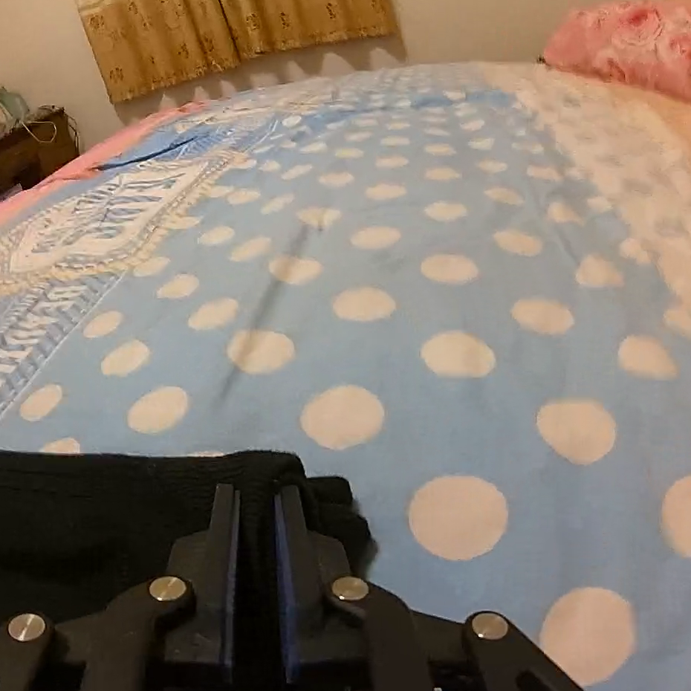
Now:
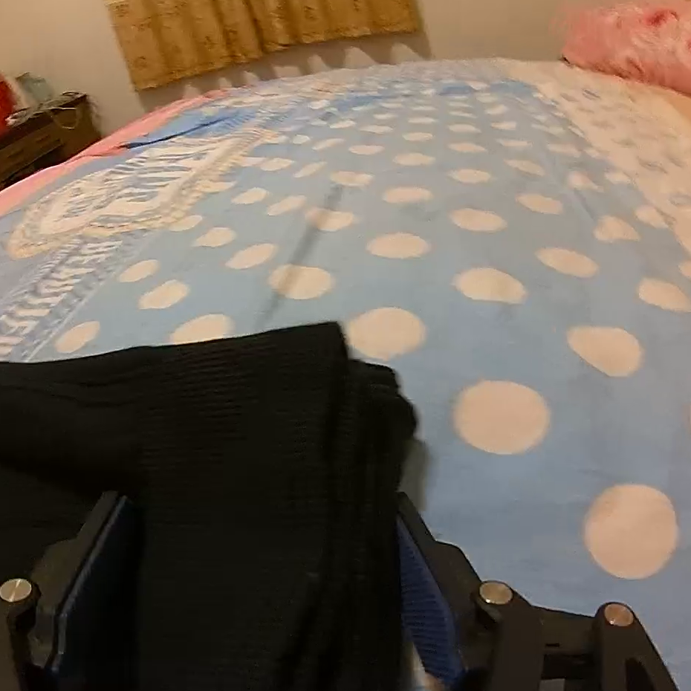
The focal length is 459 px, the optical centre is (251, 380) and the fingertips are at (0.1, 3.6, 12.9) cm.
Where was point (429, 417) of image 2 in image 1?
[384, 521]
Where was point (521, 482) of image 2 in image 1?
[479, 591]
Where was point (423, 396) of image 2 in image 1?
[379, 497]
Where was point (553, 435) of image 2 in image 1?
[514, 538]
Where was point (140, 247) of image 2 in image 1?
[104, 295]
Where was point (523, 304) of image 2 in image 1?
[491, 377]
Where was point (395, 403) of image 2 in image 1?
[343, 525]
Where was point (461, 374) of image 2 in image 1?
[421, 468]
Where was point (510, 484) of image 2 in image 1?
[463, 594]
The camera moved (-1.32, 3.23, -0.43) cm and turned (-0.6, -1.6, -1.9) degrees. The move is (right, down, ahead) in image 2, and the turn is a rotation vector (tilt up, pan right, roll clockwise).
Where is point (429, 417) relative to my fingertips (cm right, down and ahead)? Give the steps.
Match in image 1: (384, 521)
Lens distortion: too large to triangulate
Depth ≈ 13.9 cm
Right of the camera ≈ 5.7 cm
Down from the camera ≈ 1.2 cm
From the fingertips = (right, down, depth) - fingertips = (5.7, 1.2, 13.9) - (0.1, 3.6, 12.9) = (5.6, -2.4, 1.0) cm
If I closed now, would that point be between the fingertips? no
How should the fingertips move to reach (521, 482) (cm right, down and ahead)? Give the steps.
Match in image 1: (479, 591)
Lens distortion: too large to triangulate
Depth ≈ 11.2 cm
Right of the camera ≈ 7.7 cm
Down from the camera ≈ 2.9 cm
From the fingertips = (right, down, depth) - fingertips = (7.7, 2.9, 11.2) - (0.1, 3.6, 12.9) = (7.6, -0.7, -1.7) cm
If I closed now, would that point be between the fingertips? no
